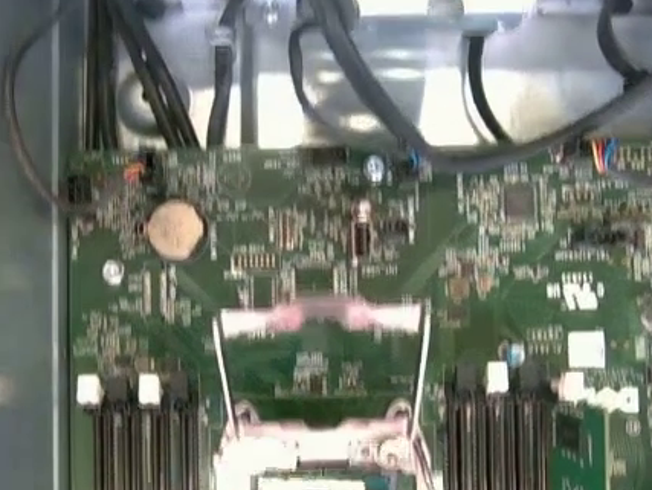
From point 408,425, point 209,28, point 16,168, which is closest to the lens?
point 16,168

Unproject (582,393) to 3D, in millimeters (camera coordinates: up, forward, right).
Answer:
(-48, 195, 82)

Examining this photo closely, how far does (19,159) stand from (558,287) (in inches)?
7.22

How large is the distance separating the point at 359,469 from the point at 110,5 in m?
0.192

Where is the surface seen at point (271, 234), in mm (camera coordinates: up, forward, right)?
(4, 217, -20)

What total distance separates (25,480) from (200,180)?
114mm

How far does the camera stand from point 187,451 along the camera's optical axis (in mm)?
207

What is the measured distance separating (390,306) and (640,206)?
0.316ft

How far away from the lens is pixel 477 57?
231 millimetres

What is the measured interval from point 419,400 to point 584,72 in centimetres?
14.1

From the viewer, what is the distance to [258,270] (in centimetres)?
21.6

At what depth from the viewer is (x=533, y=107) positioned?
238mm

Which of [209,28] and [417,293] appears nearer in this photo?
[417,293]

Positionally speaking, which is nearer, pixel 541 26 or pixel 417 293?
pixel 417 293

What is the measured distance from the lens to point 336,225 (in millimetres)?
218

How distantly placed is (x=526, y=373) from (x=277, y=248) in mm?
94

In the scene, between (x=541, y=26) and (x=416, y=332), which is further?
(x=541, y=26)

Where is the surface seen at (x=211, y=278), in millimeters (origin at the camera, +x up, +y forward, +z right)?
(-12, 215, -41)

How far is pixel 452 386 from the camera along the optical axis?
0.211m

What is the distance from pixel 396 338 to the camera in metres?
0.215

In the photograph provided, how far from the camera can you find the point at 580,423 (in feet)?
0.625

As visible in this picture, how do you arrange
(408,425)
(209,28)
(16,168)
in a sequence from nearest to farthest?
(16,168), (408,425), (209,28)

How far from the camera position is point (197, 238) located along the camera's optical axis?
21.0cm
